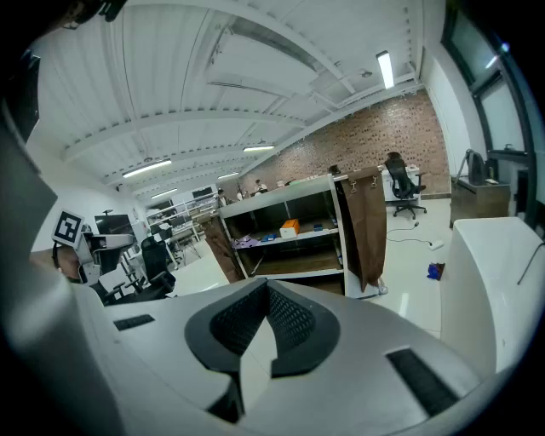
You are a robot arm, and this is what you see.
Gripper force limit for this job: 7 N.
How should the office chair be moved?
Roll it gently on its base.
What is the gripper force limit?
7 N
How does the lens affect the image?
The wide fisheye lens bends straight lines and leaves the corners dark.
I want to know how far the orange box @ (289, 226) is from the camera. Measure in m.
roughly 0.8 meters
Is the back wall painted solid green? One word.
No
